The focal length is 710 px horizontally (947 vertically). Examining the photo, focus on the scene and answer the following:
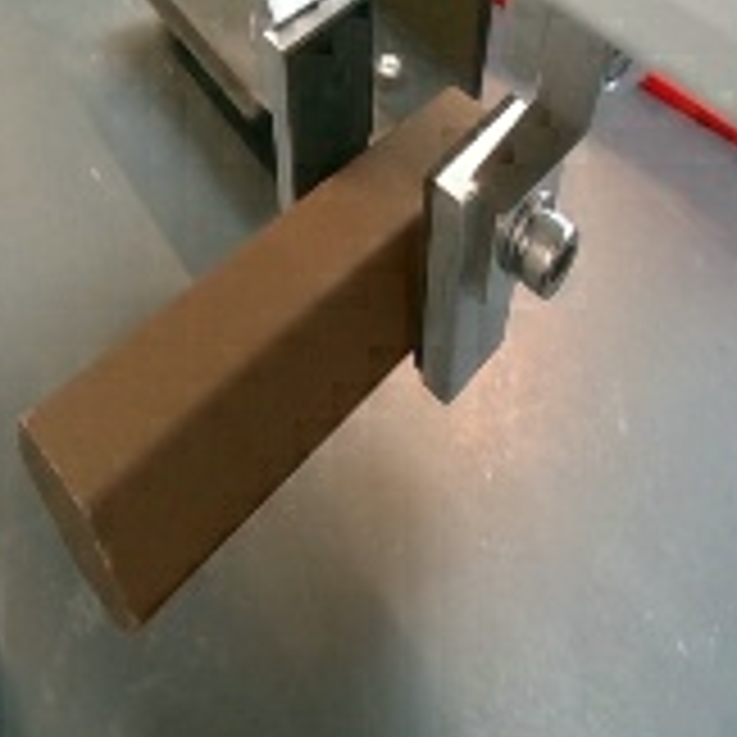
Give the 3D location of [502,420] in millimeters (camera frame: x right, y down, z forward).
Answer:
(40, 12, 210)

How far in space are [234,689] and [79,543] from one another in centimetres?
6.2

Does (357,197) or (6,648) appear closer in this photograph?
(357,197)

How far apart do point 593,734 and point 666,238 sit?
0.475ft

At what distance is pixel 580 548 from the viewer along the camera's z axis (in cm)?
18.8

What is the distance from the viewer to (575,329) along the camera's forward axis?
23.0 centimetres

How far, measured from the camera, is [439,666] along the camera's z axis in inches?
6.68

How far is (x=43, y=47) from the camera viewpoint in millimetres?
306

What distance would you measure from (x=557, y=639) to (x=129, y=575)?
0.109 m

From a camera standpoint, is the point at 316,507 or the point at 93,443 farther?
the point at 316,507

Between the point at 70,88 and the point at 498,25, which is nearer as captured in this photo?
the point at 70,88

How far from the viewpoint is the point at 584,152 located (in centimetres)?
27.9

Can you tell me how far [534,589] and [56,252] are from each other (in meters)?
0.175

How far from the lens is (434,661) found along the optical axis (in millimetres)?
170

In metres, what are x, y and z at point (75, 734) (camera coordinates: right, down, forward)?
(-0.067, 0.063, 0.158)

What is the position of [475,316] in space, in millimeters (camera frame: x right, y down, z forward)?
(20, -7, 136)

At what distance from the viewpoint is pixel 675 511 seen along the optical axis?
0.642ft

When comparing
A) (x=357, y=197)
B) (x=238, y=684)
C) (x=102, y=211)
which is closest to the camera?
(x=357, y=197)

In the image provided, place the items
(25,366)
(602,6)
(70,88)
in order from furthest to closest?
(70,88), (25,366), (602,6)

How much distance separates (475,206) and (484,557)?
8.9 centimetres

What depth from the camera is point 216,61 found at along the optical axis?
9.26 inches

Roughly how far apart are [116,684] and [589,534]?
0.409 feet

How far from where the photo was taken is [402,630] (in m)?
0.174
